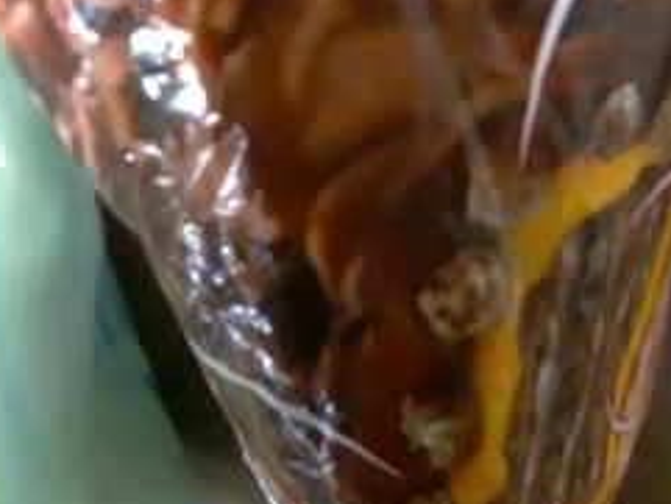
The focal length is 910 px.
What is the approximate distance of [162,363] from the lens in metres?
0.100

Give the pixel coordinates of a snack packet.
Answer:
(480, 229)

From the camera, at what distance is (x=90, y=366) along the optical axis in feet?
0.310

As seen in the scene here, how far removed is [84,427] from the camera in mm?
97

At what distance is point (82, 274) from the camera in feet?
0.292

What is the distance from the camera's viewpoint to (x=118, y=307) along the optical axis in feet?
0.311

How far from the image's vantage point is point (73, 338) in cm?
9.1
